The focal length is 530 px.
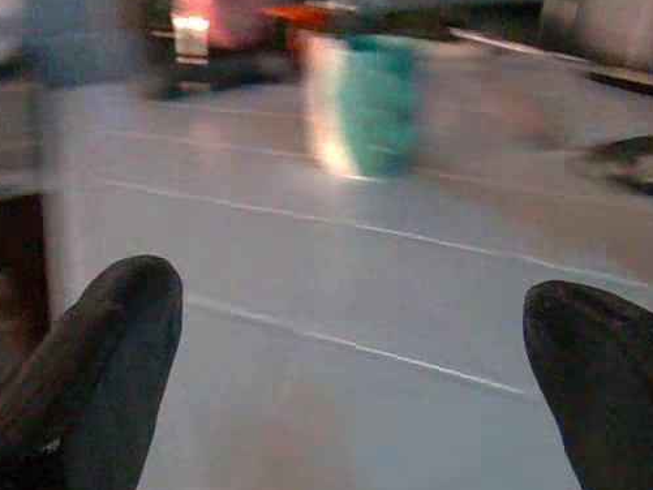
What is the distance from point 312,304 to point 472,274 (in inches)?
3.50

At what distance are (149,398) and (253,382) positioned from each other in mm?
131

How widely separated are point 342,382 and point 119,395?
0.149m

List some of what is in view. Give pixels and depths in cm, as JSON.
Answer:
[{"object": "cup", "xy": [369, 102], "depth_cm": 35.0}]

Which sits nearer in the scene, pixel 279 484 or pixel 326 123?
pixel 279 484

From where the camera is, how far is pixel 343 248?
302 millimetres

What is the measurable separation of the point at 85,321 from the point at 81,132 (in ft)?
1.625

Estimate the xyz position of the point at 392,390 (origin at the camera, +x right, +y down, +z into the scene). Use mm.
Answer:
(26, 58, 207)

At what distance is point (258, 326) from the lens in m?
0.240

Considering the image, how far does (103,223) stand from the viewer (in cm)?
33.4

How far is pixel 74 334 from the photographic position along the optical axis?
0.069 metres

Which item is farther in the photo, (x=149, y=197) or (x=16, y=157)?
(x=16, y=157)

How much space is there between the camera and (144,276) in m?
0.087

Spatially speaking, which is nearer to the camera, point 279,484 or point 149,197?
point 279,484

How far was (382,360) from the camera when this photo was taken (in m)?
0.221

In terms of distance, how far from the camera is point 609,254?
0.981ft

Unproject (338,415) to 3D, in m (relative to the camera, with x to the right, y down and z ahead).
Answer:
(0.004, 0.064, 0.196)

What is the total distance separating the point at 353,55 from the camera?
0.337 meters
